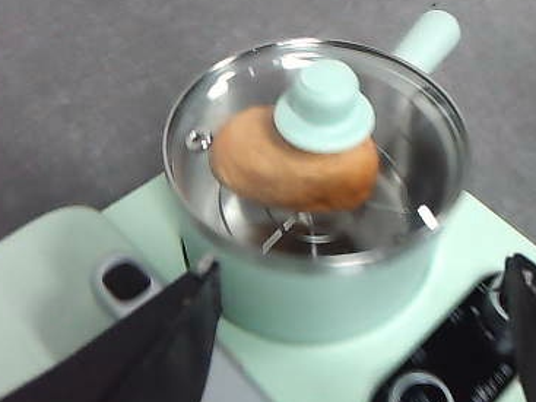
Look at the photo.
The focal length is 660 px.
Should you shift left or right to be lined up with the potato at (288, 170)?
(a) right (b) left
(b) left
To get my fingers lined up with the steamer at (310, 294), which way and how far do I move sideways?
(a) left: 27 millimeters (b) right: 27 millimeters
(a) left: 27 millimeters
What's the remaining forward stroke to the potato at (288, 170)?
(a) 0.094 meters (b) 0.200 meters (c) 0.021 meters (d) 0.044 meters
(b) 0.200 meters
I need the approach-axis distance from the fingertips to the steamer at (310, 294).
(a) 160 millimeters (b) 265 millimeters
(a) 160 millimeters
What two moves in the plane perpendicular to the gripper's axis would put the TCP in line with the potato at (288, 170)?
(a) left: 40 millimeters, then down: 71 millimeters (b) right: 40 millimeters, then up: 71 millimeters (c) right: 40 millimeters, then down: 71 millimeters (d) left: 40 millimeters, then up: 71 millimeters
(a) left: 40 millimeters, then down: 71 millimeters
